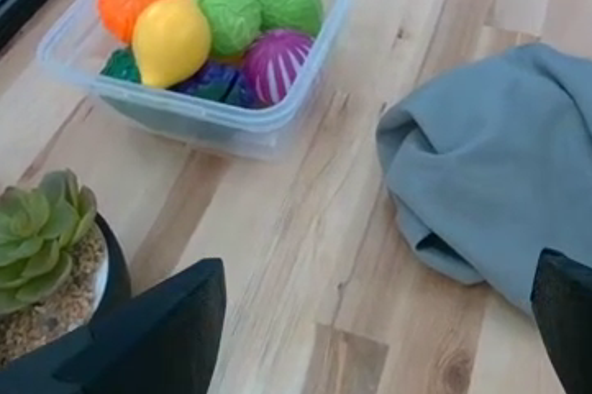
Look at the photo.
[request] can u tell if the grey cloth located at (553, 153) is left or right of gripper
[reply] It's right for the grey cloth located at (553, 153).
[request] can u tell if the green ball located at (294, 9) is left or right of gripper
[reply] It's left for the green ball located at (294, 9).
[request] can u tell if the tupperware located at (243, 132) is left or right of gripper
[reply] It's left for the tupperware located at (243, 132).
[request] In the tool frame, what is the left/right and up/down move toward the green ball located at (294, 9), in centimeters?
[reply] The in-plane displacement from the gripper axis to the green ball located at (294, 9) amounts to 3.3 cm to the left and 4.5 cm up.
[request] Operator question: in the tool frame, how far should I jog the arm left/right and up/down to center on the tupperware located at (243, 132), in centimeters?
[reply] In the end effector's frame, pointing the fingers straight at the tupperware located at (243, 132) calls for a shift of 5.9 cm to the left and 2.1 cm down.
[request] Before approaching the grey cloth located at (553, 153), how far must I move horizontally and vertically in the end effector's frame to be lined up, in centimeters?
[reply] Shift 11.3 cm to the right and 2.7 cm down.
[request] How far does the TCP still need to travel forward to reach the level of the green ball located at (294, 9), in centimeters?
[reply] 28.4 cm from the fingertips.
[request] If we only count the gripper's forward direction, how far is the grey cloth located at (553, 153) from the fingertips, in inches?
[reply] That'd be 7.2 in.
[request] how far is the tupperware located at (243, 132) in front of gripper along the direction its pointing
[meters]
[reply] About 0.204 m.
